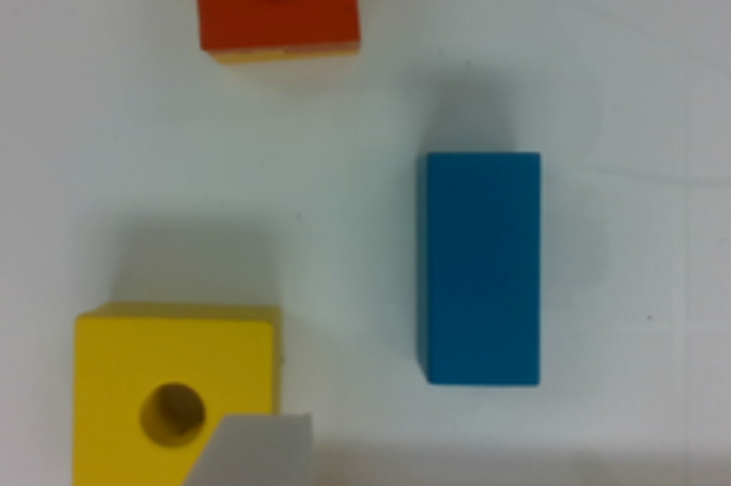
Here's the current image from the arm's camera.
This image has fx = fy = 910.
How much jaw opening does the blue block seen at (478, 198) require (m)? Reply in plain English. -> The real width of the blue block seen at (478, 198) is roughly 0.030 m.
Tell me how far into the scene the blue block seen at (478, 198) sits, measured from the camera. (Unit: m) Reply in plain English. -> The blue block seen at (478, 198) has a depth from the camera of 0.230 m.
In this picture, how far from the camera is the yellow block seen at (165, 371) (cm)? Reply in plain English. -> The range from the camera to the yellow block seen at (165, 371) is 23.1 cm.
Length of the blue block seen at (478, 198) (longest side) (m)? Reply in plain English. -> In real life, the blue block seen at (478, 198) is about 0.058 m long.
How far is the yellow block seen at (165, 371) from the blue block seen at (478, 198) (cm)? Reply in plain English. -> The estimated distance from the blue block seen at (478, 198) to the yellow block seen at (165, 371) is 9.0 cm.
